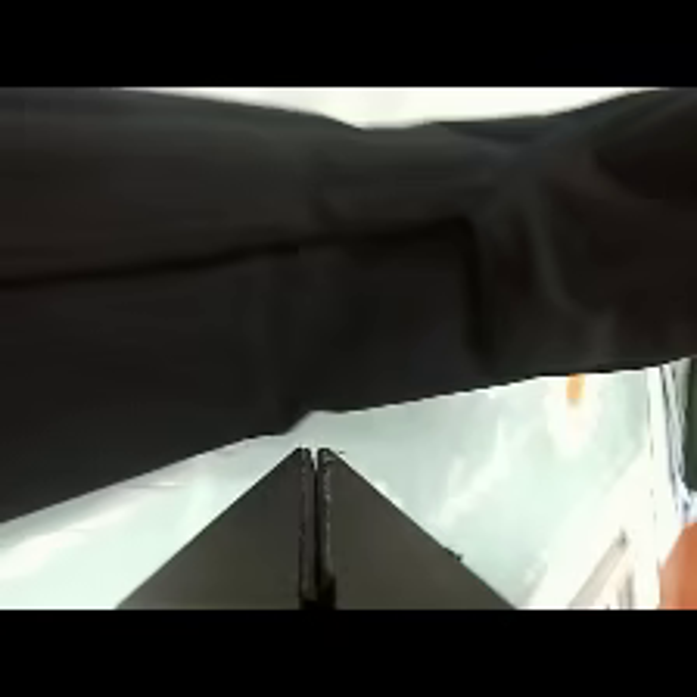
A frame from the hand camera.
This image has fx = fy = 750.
how far is it pixel 144,533 to pixel 365,449
Report lengths in centimeters. Return JSON.
Answer: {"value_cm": 14.4}
I wonder if pixel 589,580 is further away from the camera than pixel 505,574. Return JSON.
Answer: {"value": true}
Which sits closer to the camera, pixel 45,499 or pixel 350,110, in this frame? Return JSON.
Answer: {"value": "pixel 45,499"}
Work out how far pixel 365,465 is from the camera's viewpoint. Report lengths in centimeters. Return JSON.
Answer: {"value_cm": 40.7}
Is pixel 365,449 nearer than 20 cm to the camera or not? Return JSON.
Answer: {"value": false}
